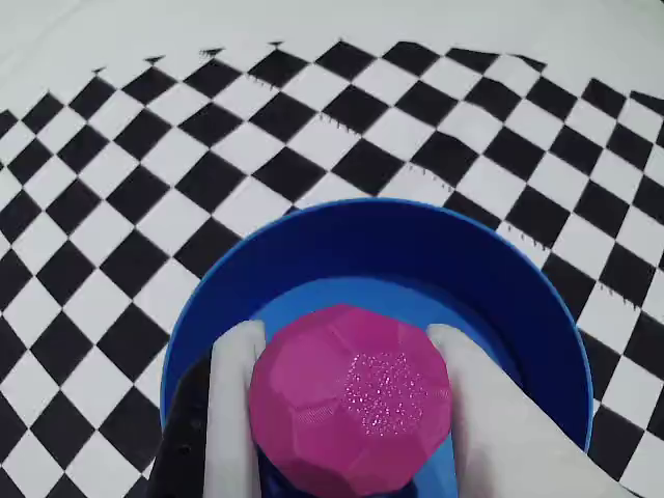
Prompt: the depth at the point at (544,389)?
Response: 148 millimeters.

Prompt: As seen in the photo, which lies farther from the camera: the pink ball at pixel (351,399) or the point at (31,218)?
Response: The point at (31,218).

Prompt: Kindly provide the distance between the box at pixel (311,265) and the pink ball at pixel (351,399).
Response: 87 millimeters.

